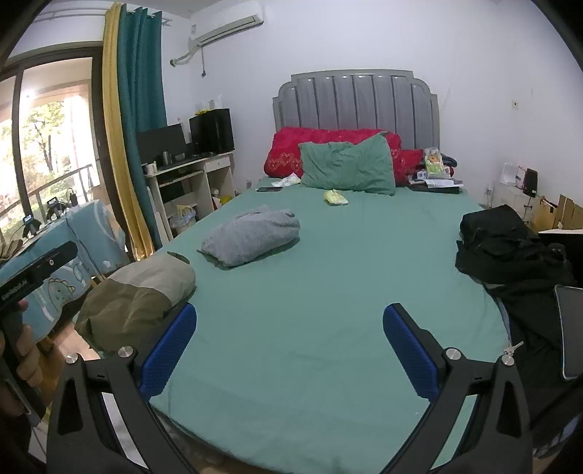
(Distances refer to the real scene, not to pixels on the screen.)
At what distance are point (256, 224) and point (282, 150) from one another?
105.4 cm

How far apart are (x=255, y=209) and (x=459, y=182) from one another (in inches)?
46.52

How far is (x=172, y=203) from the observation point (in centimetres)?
176.6

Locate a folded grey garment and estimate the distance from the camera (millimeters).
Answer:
(251, 233), 660 millimeters

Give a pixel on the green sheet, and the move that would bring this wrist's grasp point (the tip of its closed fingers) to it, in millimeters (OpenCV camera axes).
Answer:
(328, 291), offset (85, 84, 392)

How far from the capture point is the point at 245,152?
2.060 m

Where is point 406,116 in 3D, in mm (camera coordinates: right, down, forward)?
(929, -1009, 1431)

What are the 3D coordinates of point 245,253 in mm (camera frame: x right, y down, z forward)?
(-137, 36, 650)

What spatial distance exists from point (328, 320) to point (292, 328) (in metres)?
0.077

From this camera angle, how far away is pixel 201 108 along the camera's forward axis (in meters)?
1.787

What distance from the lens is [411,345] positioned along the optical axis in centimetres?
7.5

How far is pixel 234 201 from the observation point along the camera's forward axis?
1.252 m

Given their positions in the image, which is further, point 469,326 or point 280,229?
point 280,229

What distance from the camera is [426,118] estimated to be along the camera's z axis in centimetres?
137.5

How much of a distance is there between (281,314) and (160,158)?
1797 mm

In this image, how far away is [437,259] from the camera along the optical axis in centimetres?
56.7

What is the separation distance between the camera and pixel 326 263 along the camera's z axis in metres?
0.628

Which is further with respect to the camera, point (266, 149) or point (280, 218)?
point (266, 149)

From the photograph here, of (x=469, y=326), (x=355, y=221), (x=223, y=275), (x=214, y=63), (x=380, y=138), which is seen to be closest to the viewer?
(x=469, y=326)

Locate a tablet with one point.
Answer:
(568, 328)
